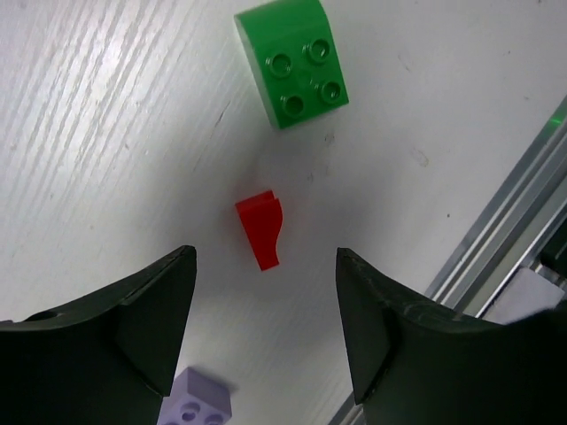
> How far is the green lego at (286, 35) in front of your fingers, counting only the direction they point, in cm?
5.5 centimetres along the approach axis.
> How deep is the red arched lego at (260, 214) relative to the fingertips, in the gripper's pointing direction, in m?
Still 0.018 metres.
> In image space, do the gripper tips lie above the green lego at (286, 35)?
No.
